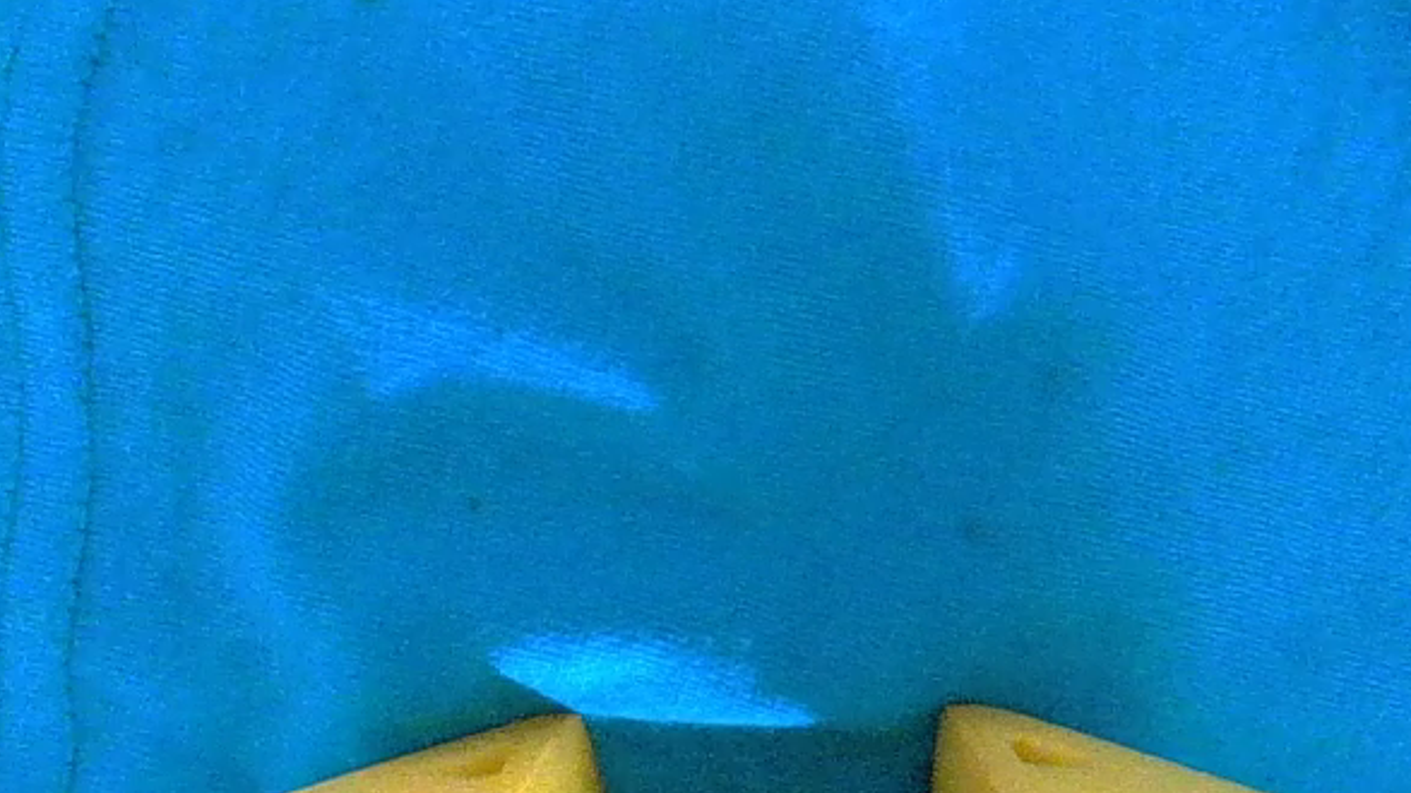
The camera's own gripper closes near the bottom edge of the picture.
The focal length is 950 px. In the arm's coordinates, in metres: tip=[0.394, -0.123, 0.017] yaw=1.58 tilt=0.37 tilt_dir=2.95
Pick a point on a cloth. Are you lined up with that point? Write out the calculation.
Cloth: at (753, 299)
Spot straight below the gripper: (752, 756)
Gap right in the picture ≈ 0.000 m
Gap up in the picture ≈ 0.045 m
Picture right, in the arm's axes = (cos(yaw), sin(yaw)) = (cos(1.58), sin(1.58)) = (-0.009, 1.000)
Picture up, in the arm's axes = (-sin(yaw), cos(yaw)) = (-1.000, -0.009)
Move = gap right × picture right + gap up × picture up = 0.000 × (-0.009, 1.000) + 0.045 × (-1.000, -0.009) = (-0.045, 0.000) m
Goal = tip + move = (0.394, -0.123) + (-0.045, 0.000) = (0.349, -0.123) m
Distance to move = √((-0.045)² + 0.000²) = 0.045 m
Lined up (within 0.02 m)? 0.045 ≥ 0.02, so no
